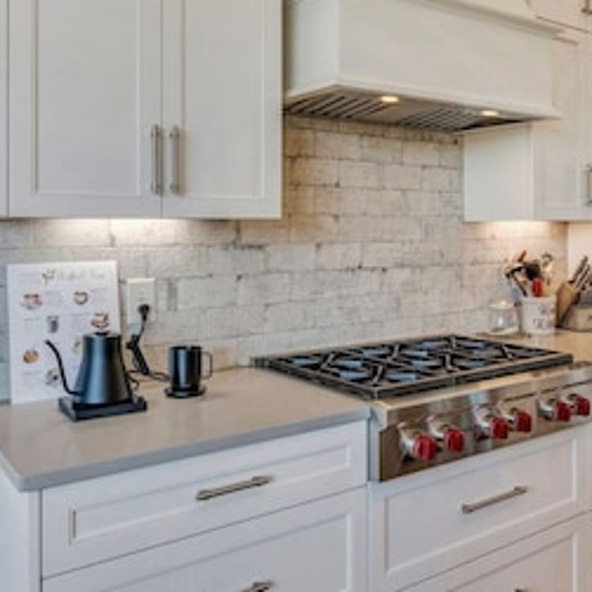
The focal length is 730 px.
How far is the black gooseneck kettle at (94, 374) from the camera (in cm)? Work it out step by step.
Opposite edges: (85, 333), (100, 407)
True size ≈ 18.8 cm
Size in pixels = √((100 - 85)² + (407 - 333)²) = 76 px
Depth = focal length · true size / size in pixels = 730 · 18.8 / 76 = 180.6 cm
